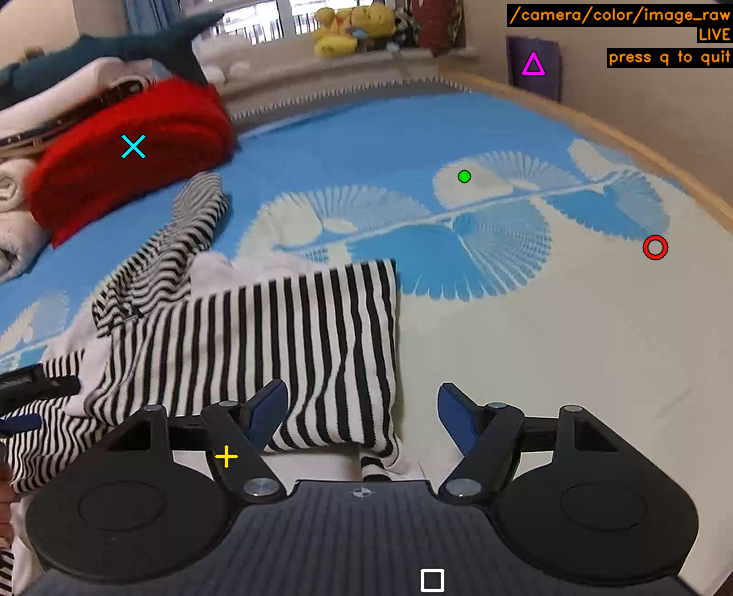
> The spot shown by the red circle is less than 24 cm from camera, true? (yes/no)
No.
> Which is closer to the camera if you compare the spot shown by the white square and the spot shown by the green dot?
spot shown by the white square
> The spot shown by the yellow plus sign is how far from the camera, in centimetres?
6.8
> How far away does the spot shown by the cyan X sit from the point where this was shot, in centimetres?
58.2
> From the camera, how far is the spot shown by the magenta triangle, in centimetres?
89.2
